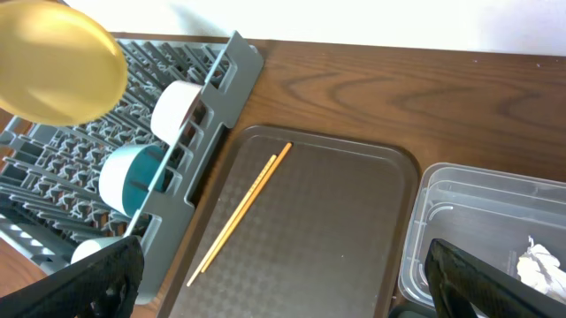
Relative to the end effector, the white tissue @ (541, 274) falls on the right.
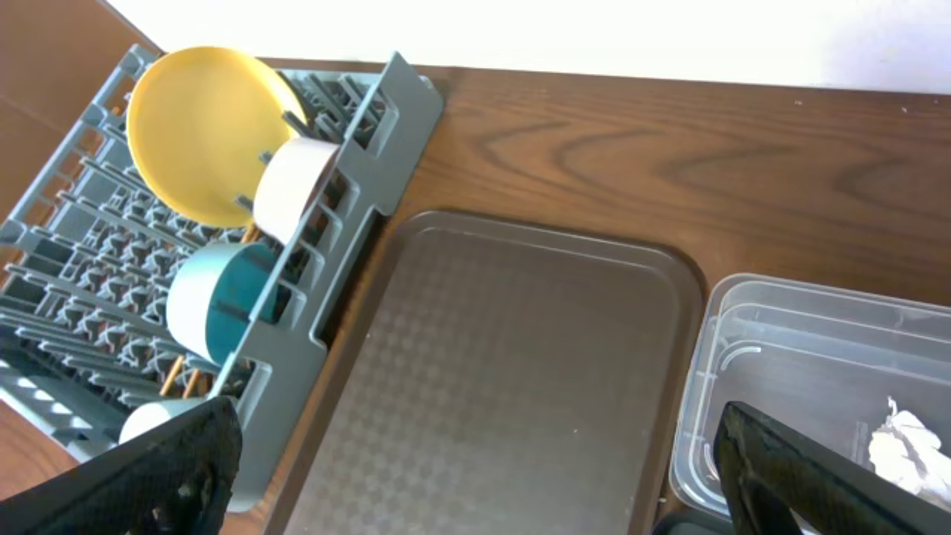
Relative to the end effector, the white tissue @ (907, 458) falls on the right.
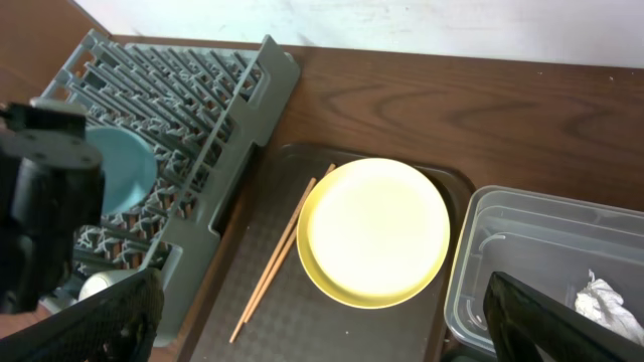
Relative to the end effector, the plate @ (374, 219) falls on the right.
